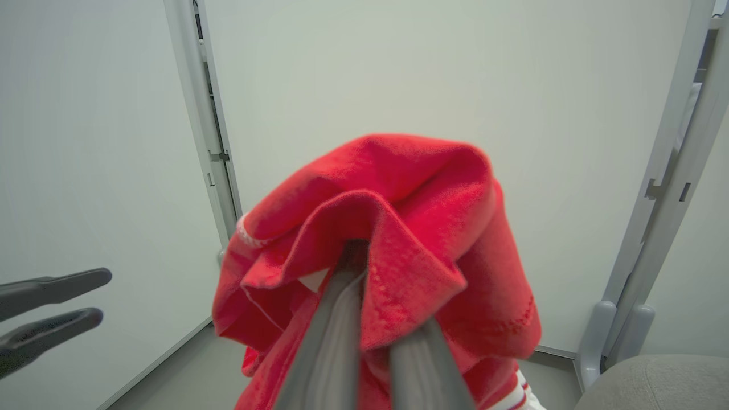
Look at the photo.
Okay, pixel (558,132) versus pixel (342,93): which one's closer to the camera? Answer in JSON.
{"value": "pixel (558,132)"}
From this vantage point, how far off is pixel (581,142)? In centimeters, please. Answer in JSON.
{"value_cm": 49.9}
If you measured from the camera, would pixel (301,224) or pixel (209,245) be closer? Answer in JSON.
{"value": "pixel (301,224)"}
How much distance separates the camera from pixel (549,14)? In centimeters, please. Answer in JSON.
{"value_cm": 45.0}
Where along the depth axis is pixel (150,361), counting from the camera? In centimeters, please. Answer in JSON.
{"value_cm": 62.8}
Tell me how far it is between pixel (549,14) and pixel (301,224). In centimeters, please. Answer in JSON.
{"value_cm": 58.2}
Straight-line distance, pixel (342,93) to pixel (558,132)? In centimeters, please. Answer in JSON.
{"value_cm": 44.1}
